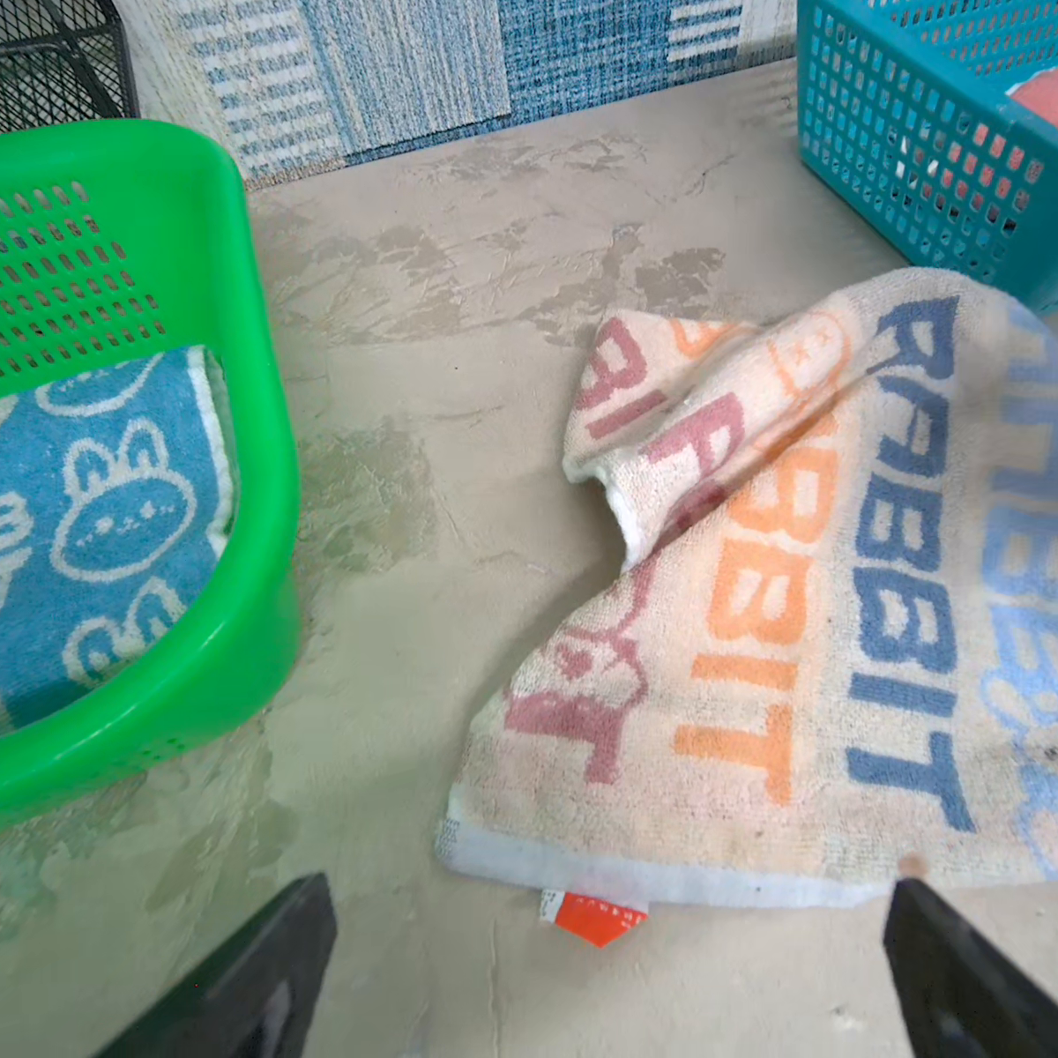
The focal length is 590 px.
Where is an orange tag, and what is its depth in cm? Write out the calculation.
Position in the image: (597, 915)
Edge pixels: (539, 906), (628, 931)
Span in pixels = √((628 − 539)² + (931 − 906)²) = 92 px
Real span ≈ 3.0 cm
Depth = focal length × real span / span in pixels = 590 × 3.0 / 92 = 19.2 cm
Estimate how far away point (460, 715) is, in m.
0.227
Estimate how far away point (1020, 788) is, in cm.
20.7
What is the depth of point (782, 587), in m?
0.226
